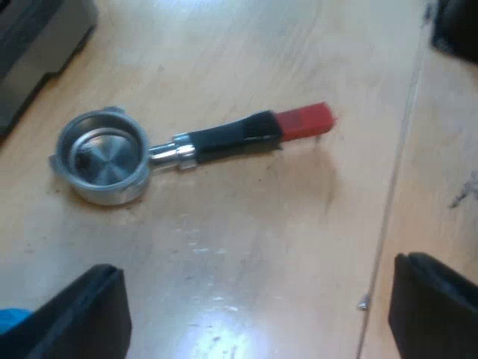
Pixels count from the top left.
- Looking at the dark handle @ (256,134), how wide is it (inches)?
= 1.0
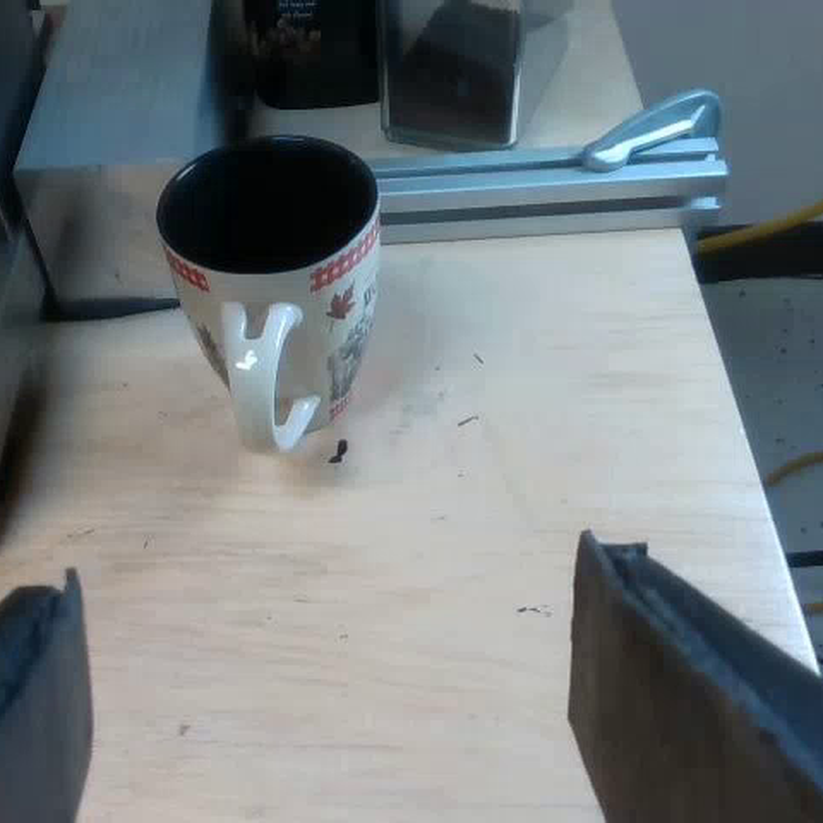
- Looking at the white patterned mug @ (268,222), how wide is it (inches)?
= 2.9
